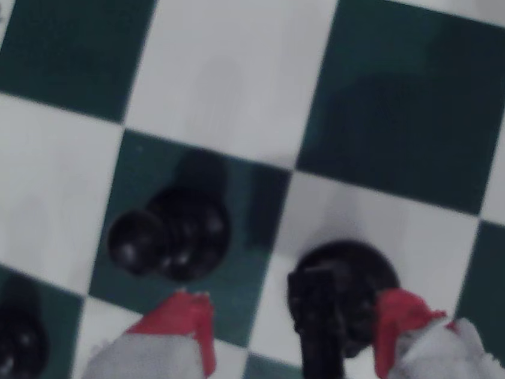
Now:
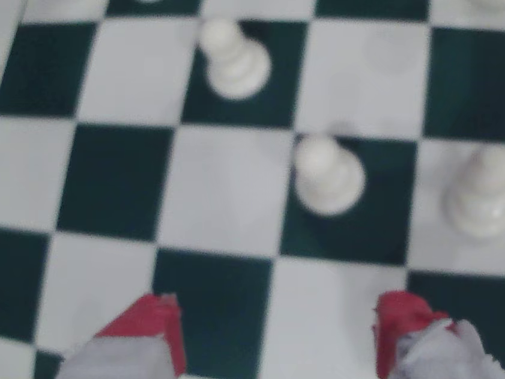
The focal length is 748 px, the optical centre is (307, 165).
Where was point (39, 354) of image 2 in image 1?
[126, 138]
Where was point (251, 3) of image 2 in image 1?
out of view
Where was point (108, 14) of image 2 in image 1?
out of view
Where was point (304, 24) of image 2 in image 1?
out of view
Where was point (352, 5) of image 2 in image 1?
out of view
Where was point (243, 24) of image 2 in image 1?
out of view
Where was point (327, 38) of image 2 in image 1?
out of view
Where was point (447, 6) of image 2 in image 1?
out of view
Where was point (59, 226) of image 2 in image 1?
out of view
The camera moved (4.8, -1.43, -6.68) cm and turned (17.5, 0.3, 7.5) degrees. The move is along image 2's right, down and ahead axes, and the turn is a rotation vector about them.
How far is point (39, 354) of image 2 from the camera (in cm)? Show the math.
Same point in image 1: (126, 138)
Lens distortion: too large to triangulate
Depth by eye ≈ 21.6 cm
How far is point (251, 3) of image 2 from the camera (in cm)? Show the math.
Same point in image 1: out of view, so can't triangulate
Depth by eye ≈ 23.9 cm
